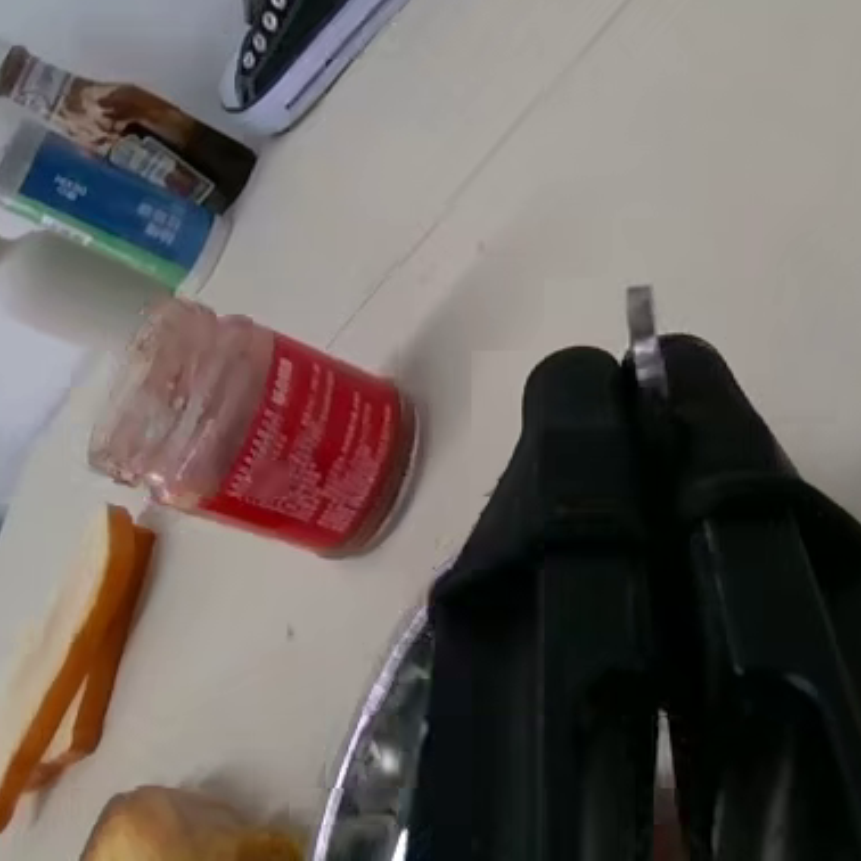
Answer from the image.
direction to move the bread slice at [55, 654] to reach the jar at [249, 429], left or right: right
Considering only the image's vertical axis, the way the bread slice at [55, 654] lies from the jar at [249, 429] is down.
Pushing the bread slice at [55, 654] to the jar at [249, 429] moves it, in depth from the camera, closer
